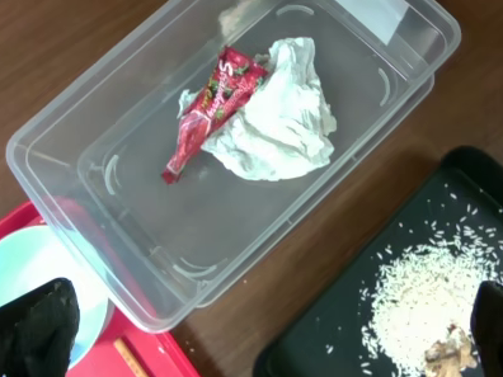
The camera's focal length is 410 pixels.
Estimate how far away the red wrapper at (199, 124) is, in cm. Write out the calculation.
True size ~ 13.6 cm
Edges: (162, 177), (248, 57)
Apparent size = sqrt((248 - 162)**2 + (177 - 57)**2) = 148 px
Depth = focal length * true size / apparent size = 410 * 13.6 / 148 = 37.7 cm
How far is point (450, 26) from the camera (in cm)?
31.4
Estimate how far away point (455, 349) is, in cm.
34.7
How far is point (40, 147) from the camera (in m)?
0.326
